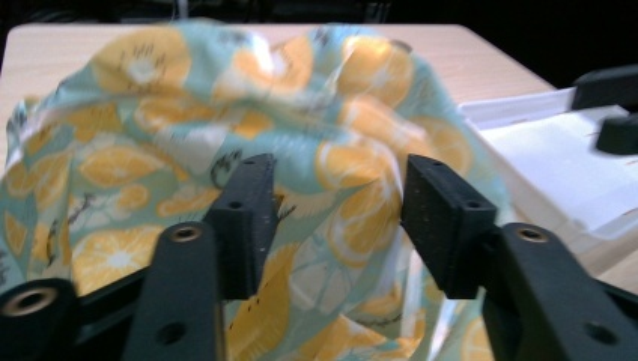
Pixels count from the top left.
farther object (the surface at (426, 257) | the cloth near (151, 136)): The cloth near (151, 136).
the surface at (488, 215) or the surface at (407, 133) in front: The surface at (488, 215).
the surface at (243, 148) depth from viewpoint: 11.0 cm.
